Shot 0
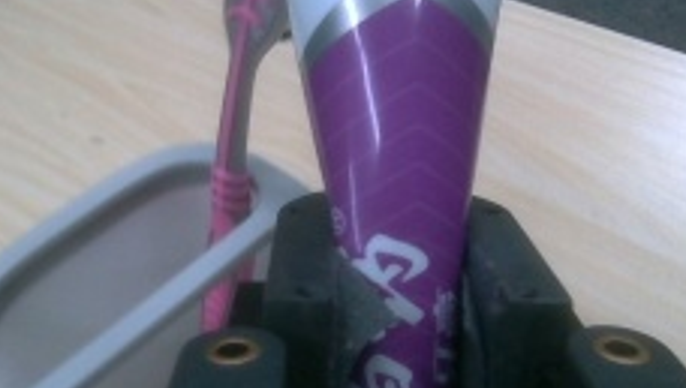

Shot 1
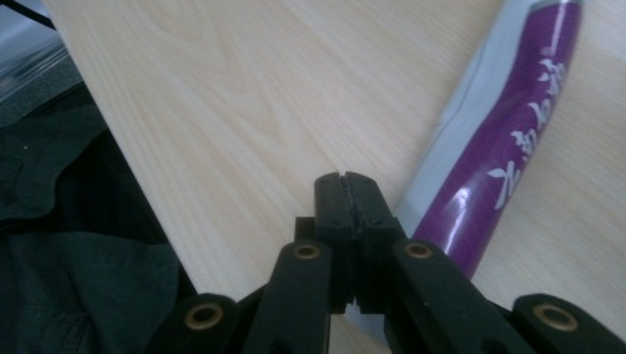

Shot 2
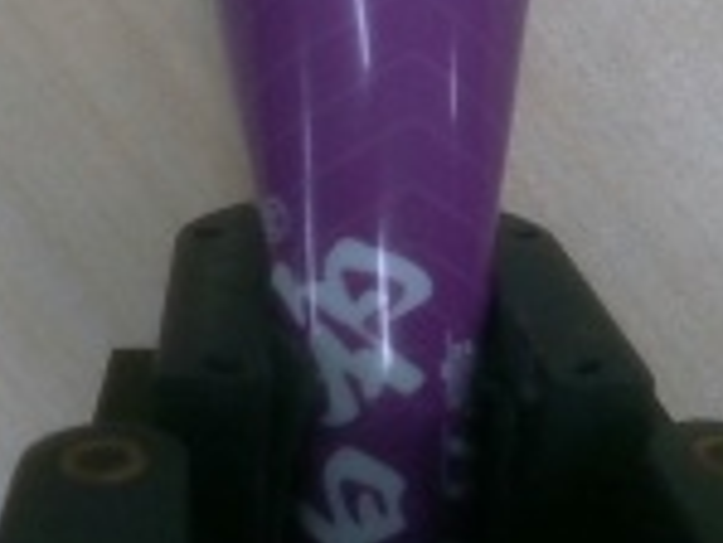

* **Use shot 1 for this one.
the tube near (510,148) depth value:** 11.4 cm
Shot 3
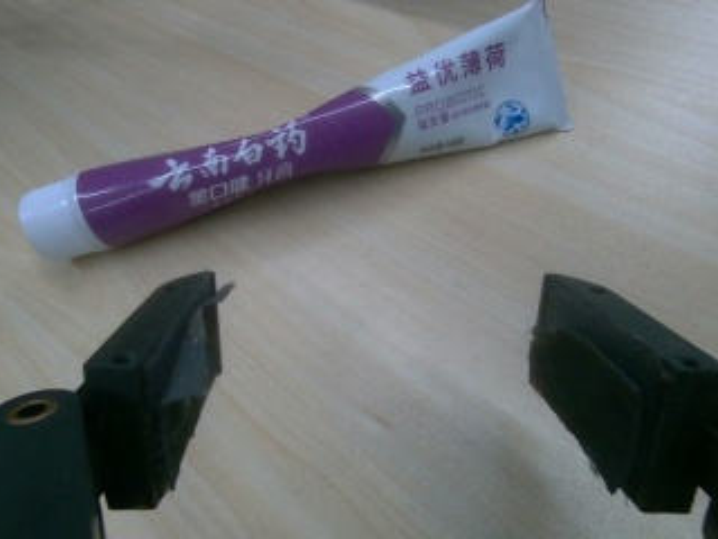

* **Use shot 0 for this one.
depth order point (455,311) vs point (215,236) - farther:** point (215,236)
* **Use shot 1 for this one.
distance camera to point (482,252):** 10.7 cm
